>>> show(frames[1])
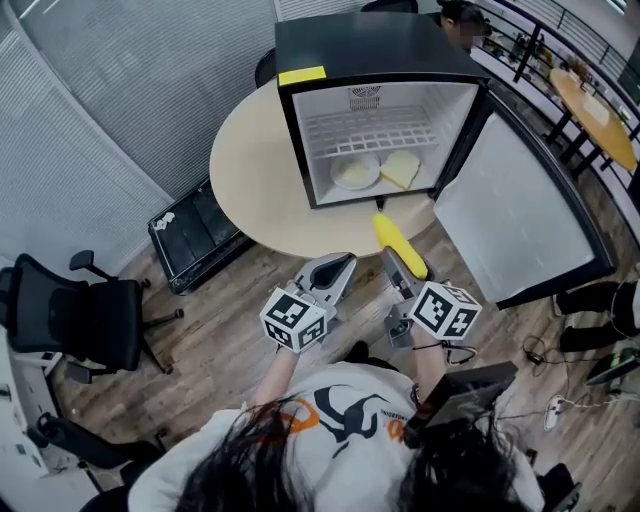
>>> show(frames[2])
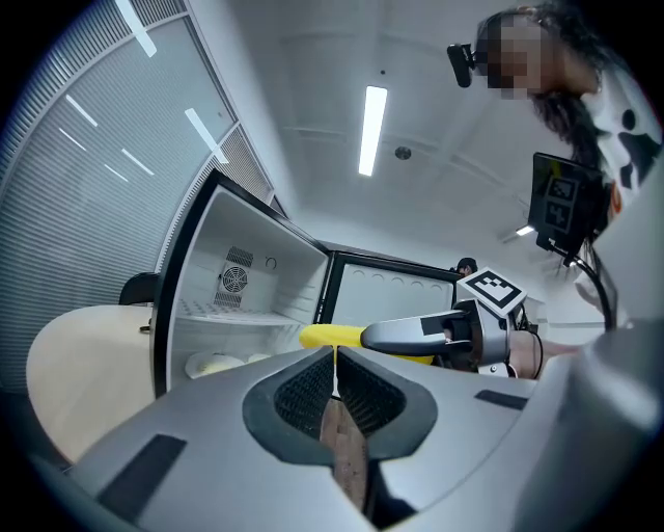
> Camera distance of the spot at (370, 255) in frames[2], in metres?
0.48 meters
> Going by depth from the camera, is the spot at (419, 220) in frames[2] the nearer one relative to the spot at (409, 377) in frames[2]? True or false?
false
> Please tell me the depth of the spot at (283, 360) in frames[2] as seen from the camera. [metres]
0.08 meters
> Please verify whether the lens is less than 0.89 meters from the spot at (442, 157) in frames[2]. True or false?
false
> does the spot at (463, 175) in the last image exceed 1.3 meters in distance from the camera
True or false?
true
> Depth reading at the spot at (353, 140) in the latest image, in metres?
2.15 meters
